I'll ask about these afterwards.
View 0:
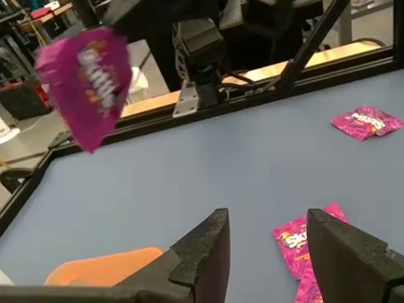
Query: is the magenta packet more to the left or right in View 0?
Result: Left
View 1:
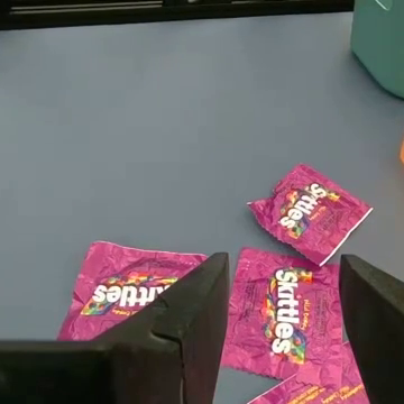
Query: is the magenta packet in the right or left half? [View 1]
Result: Right
